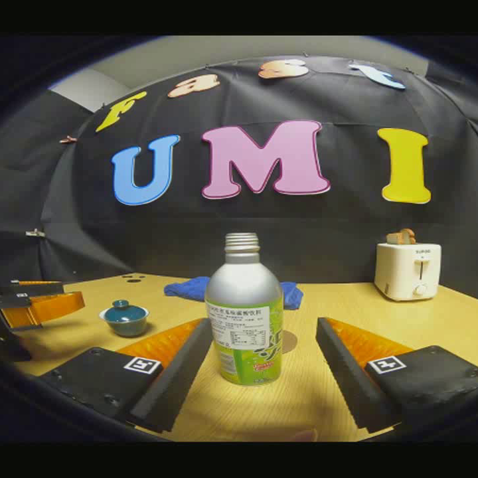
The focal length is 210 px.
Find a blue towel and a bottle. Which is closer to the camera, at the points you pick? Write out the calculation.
Blue towel: pixel (188, 289), depth ≈ 47.4 cm
Bottle: pixel (244, 296), depth ≈ 14.9 cm
Compare the depths: 14.9 < 47.4
Answer: bottle
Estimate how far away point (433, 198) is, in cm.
48.0
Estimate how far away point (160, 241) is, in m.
0.650
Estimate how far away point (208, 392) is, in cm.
15.7
